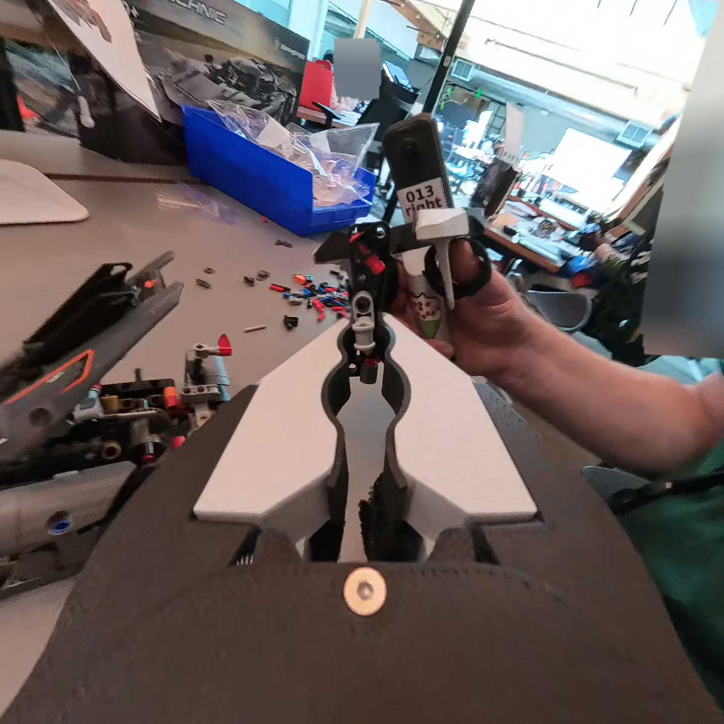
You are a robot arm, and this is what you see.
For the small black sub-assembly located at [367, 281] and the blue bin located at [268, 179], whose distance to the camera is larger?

The blue bin.

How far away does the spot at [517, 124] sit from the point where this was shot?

~77.3 inches.

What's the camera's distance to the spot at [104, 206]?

~17.2 inches.

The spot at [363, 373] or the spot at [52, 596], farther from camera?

The spot at [52, 596].

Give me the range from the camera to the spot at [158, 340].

~11.6 inches.

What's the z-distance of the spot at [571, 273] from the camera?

~70.7 inches.

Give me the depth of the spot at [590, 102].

~181.4 inches.

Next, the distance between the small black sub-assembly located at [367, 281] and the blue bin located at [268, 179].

~19.9 inches.

